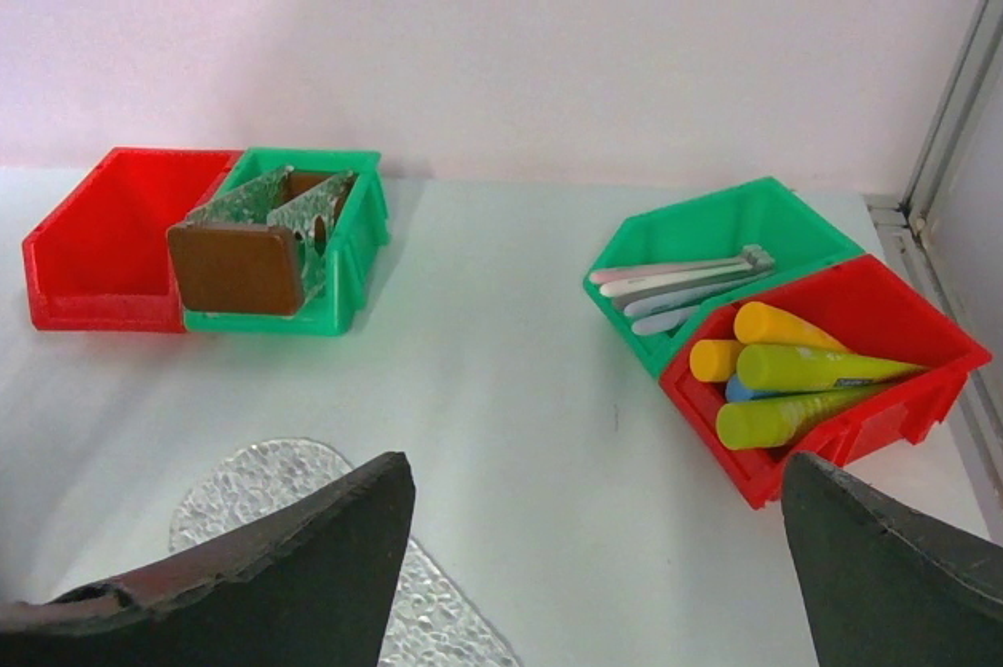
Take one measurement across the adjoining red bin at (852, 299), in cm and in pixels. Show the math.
Real size: about 18.6 cm
Edges: (692, 426), (951, 320)
Apparent size = sqrt((951 - 692)^2 + (426 - 320)^2) = 280 px
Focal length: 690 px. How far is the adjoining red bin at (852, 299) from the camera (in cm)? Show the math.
Distance from the camera = focal length * real size / apparent size = 690 * 18.6 / 280 = 45.8 cm
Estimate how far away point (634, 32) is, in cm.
62.2
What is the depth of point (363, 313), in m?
0.578
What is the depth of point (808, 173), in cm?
71.3
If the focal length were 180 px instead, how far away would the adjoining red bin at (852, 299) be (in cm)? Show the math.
Distance from the camera = focal length * real size / apparent size = 180 * 18.6 / 280 = 12.0 cm
